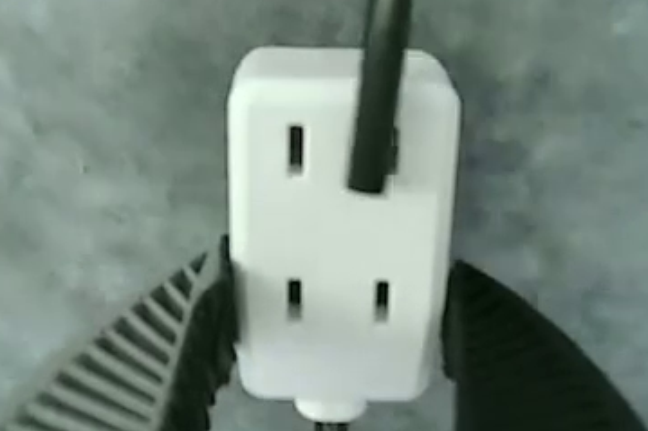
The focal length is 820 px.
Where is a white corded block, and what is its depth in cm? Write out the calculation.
Pixel: (343, 269)
Edges: (230, 234), (450, 234)
Span in pixels = 450 - 230 = 220 px
Real span ≈ 2.9 cm
Distance from the camera = focal length * real span / span in pixels = 820 * 2.9 / 220 = 10.8 cm
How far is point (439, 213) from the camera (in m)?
0.104
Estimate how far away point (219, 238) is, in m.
0.124
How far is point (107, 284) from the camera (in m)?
0.127
